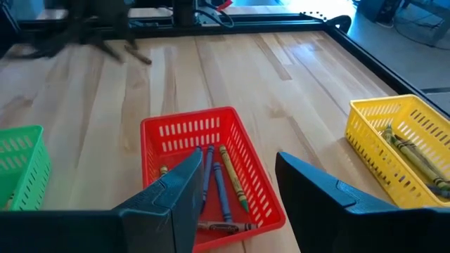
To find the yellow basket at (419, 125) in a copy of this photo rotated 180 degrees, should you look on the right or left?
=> left
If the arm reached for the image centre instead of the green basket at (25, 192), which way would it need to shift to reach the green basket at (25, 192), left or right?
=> left
